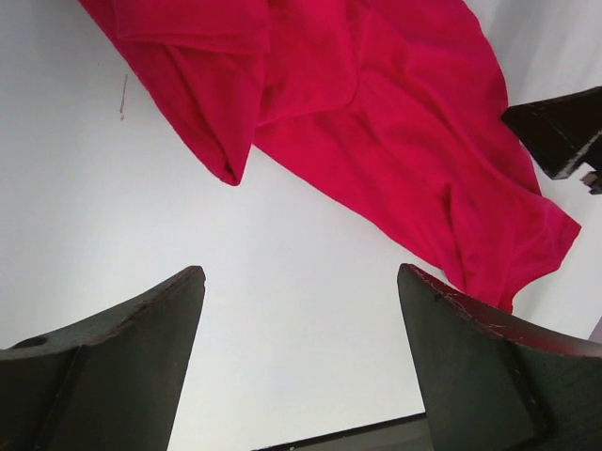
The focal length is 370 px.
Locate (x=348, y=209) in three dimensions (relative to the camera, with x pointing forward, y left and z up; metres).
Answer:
(0.315, -0.038, 0.016)

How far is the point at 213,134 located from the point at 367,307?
0.257m

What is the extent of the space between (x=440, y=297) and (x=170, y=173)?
191mm

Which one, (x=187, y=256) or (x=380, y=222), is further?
(x=380, y=222)

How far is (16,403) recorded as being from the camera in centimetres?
5.6

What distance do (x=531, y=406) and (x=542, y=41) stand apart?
0.396m

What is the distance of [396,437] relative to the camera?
1.667 feet

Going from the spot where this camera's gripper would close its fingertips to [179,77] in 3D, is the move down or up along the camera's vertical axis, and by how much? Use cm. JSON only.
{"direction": "up", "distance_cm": 8.8}

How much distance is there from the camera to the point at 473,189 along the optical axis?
34.7cm

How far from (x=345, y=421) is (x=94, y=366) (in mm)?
432

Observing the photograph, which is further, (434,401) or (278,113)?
(278,113)

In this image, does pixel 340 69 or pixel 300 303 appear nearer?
pixel 340 69

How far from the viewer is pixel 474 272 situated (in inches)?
16.05

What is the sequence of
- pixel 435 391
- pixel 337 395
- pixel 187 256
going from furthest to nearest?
pixel 337 395, pixel 187 256, pixel 435 391

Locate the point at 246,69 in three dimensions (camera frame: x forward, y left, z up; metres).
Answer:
(0.186, 0.029, 0.081)

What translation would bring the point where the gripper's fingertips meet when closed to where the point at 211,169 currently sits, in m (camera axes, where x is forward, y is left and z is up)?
(0.035, 0.045, 0.047)

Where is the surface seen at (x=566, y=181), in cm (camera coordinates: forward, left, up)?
(45.1, -32.5, 5.8)

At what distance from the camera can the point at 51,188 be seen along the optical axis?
0.210 m

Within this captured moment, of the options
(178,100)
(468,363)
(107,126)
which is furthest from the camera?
(107,126)

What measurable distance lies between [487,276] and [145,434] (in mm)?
417

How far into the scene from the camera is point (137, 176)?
0.229 m

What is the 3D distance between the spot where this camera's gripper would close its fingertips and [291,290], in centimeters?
17.5

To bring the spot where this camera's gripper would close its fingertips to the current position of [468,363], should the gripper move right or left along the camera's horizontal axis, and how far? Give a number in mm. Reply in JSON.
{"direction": "right", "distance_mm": 41}

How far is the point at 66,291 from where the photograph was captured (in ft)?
0.771

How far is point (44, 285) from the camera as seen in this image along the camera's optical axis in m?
0.227

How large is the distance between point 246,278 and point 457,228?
211mm

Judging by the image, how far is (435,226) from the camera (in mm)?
353
